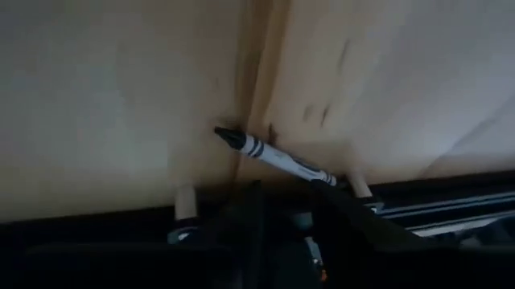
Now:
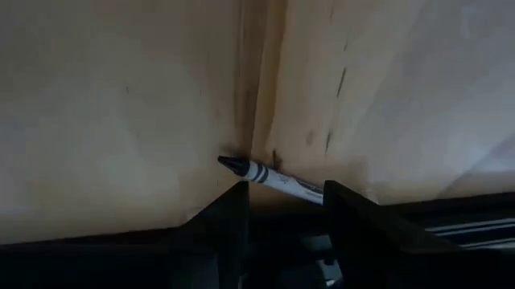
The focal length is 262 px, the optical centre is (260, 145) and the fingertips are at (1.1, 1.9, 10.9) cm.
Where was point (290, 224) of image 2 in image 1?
[278, 202]
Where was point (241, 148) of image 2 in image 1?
[237, 119]
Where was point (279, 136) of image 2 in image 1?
[277, 110]
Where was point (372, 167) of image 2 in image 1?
[360, 147]
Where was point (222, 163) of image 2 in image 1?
[219, 135]
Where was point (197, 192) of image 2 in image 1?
[188, 167]
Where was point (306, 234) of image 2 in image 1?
[295, 211]
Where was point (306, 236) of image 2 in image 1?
[295, 213]
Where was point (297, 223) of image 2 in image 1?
[286, 201]
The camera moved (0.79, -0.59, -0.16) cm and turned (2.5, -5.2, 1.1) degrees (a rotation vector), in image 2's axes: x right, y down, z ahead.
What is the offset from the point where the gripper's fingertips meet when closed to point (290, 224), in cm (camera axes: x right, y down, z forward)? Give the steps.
In image 1: (278, 202)
Lens distortion: small
Without the rotation = (278, 202) rotated by (-2.5, 5.2, -1.1) degrees = (304, 214)
Parallax in x = 304 − 290 = 14 px
Pixels from centre = 304 − 260 = 44 px
Depth = (focal length × move right − pixels from centre × move ahead) ÷ parallax = (262 × 0.79 − 44 × (-0.16)) ÷ 14 = (206.98 − (-7.04)) ÷ 14 = 214.02 ÷ 14 = 15.3 cm
Right of the camera = (x − centre x) × depth ÷ focal length = (290 − 260) × 15.3 ÷ 262 = 1.8 cm
Down from the camera = (y − centre y) × depth ÷ focal length = (224 − 145) × 15.3 ÷ 262 = 4.6 cm
From the fingertips = (right, down, depth) − fingertips = (1.8, 4.6, 15.3) − (1.1, 1.9, 10.9) = (0.7, 2.7, 4.4) cm
Between the fingers? no
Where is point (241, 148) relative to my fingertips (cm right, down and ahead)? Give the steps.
In image 1: (237, 119)
Lens distortion: small
Without the rotation = (237, 119) rotated by (-2.5, 5.2, -1.1) degrees = (260, 131)
Parallax in x = 260 − 241 = 19 px
Pixels from centre = 260 − 260 = 0 px
Depth = (focal length × move right − pixels from centre × move ahead) ÷ parallax = (262 × 0.79 − 0 × (-0.16)) ÷ 19 = (206.98 − 0) ÷ 19 = 206.98 ÷ 19 = 10.9 cm
Right of the camera = (x − centre x) × depth ÷ focal length = (241 − 260) × 10.9 ÷ 262 = -0.8 cm
Down from the camera = (y − centre y) × depth ÷ focal length = (148 − 145) × 10.9 ÷ 262 = 0.1 cm
From the fingertips = (right, down, depth) − fingertips = (-0.8, 0.1, 10.9) − (1.1, 1.9, 10.9) = (-1.9, -1.8, 0.0) cm
Between the fingers? maybe
